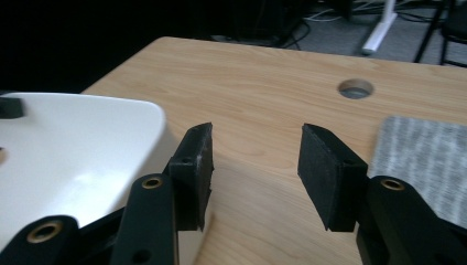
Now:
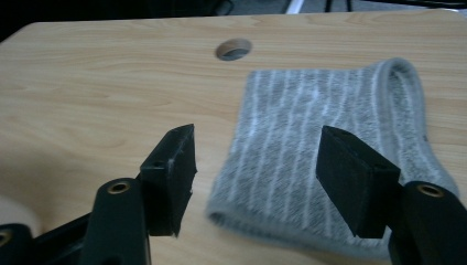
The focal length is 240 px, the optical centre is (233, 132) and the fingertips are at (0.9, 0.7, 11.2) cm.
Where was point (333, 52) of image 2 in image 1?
[462, 107]
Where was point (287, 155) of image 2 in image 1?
[432, 195]
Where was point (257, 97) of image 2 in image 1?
[395, 139]
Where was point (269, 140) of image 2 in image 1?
[412, 178]
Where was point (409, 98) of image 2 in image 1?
out of view
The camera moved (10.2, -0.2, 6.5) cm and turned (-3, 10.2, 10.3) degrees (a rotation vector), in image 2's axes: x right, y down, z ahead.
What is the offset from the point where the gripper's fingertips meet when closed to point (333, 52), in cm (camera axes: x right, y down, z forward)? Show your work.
In image 1: (462, 107)
Lens distortion: small
With the camera's turn undone = (462, 107) rotated by (3, -10.2, -10.3) degrees = (386, 66)
Shift in x = 386 - 333 = 53 px
Pixels from centre = 386 - 233 = 153 px
Depth = (focal length * move right - pixels from centre * move ahead) / shift = (240 * 10.2 - 153 * 6.5) / 53 = (2448 - 994.5) / 53 = 1453.5 / 53 = 27.4 cm
Right of the camera = (x - centre x) * depth / focal length = (333 - 233) * 27.4 / 240 = 11.4 cm
Down from the camera = (y - centre y) * depth / focal length = (52 - 132) * 27.4 / 240 = -9.1 cm
From the fingertips = (right, down, depth) - fingertips = (11.4, -9.1, 27.4) - (0.9, 0.7, 11.2) = (10.5, -9.8, 16.2) cm
Is that point where the fingertips would close? no
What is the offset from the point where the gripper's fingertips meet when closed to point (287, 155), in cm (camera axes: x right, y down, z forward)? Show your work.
In image 1: (432, 195)
Lens distortion: small
With the camera's turn undone = (432, 195) rotated by (3, -10.2, -10.3) degrees = (373, 147)
Shift in x = 373 - 287 = 86 px
Pixels from centre = 373 - 233 = 140 px
Depth = (focal length * move right - pixels from centre * move ahead) / shift = (240 * 10.2 - 140 * 6.5) / 86 = (2448 - 910) / 86 = 1538 / 86 = 17.9 cm
Right of the camera = (x - centre x) * depth / focal length = (287 - 233) * 17.9 / 240 = 4.0 cm
Down from the camera = (y - centre y) * depth / focal length = (155 - 132) * 17.9 / 240 = 1.7 cm
From the fingertips = (right, down, depth) - fingertips = (4.0, 1.7, 17.9) - (0.9, 0.7, 11.2) = (3.1, 1.0, 6.7) cm
Is that point where the fingertips would close? no
